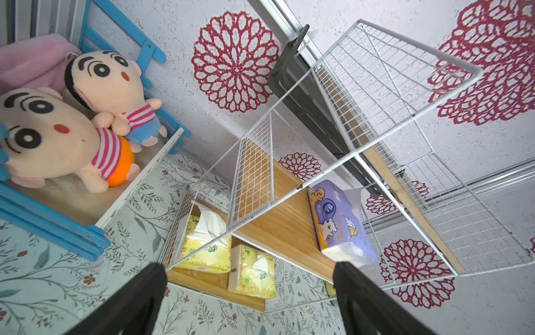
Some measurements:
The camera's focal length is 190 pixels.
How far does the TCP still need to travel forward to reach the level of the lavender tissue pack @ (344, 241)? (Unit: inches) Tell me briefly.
The lavender tissue pack @ (344, 241): 6 inches.

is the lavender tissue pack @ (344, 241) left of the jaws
No.

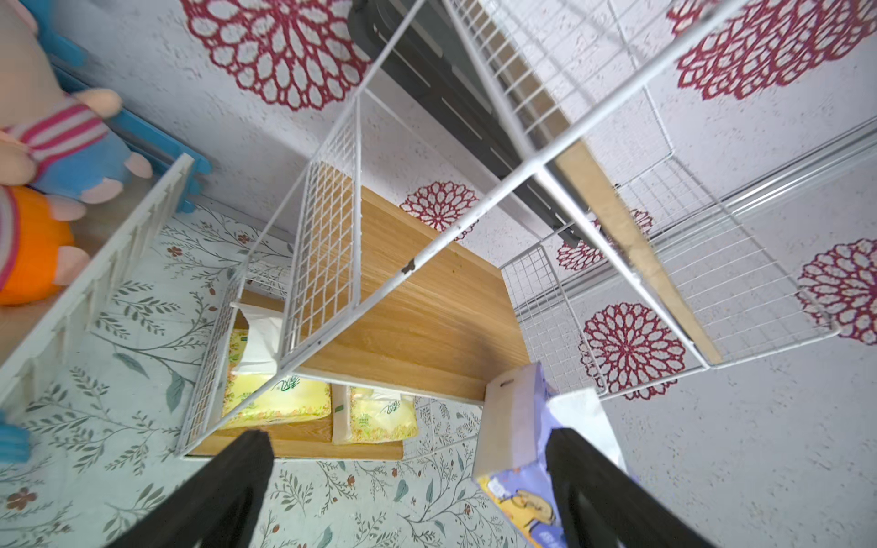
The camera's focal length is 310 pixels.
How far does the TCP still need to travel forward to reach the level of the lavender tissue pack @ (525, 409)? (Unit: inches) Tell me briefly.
The lavender tissue pack @ (525, 409): 4 inches.

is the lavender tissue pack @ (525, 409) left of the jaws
No.

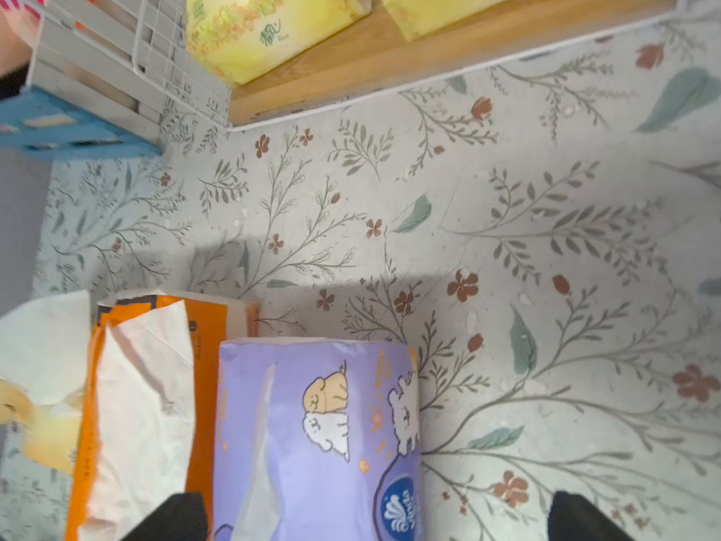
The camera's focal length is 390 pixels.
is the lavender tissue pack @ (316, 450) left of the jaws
Yes.

